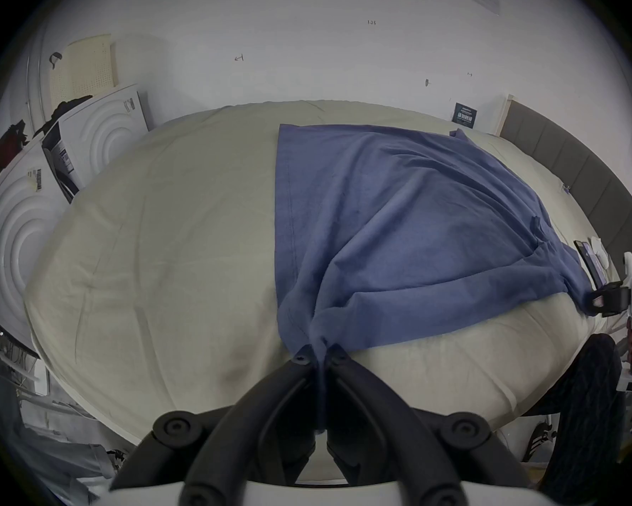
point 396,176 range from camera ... 26.9 cm.
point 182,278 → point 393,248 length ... 21.6 cm.
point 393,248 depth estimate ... 19.7 cm.
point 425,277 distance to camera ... 17.9 cm.
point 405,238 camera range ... 20.5 cm.
